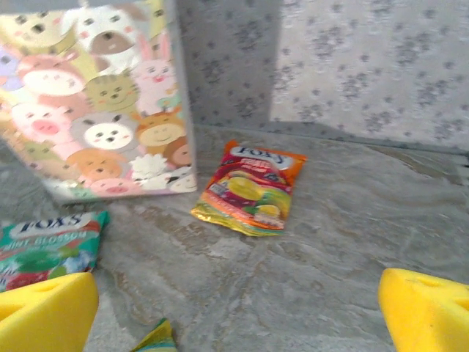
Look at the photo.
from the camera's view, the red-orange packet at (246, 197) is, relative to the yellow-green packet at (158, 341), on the right.
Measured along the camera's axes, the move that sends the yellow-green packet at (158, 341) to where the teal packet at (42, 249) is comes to 0.157 m left, 0.079 m up and 0.056 m forward.
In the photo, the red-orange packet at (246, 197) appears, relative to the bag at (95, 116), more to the right.
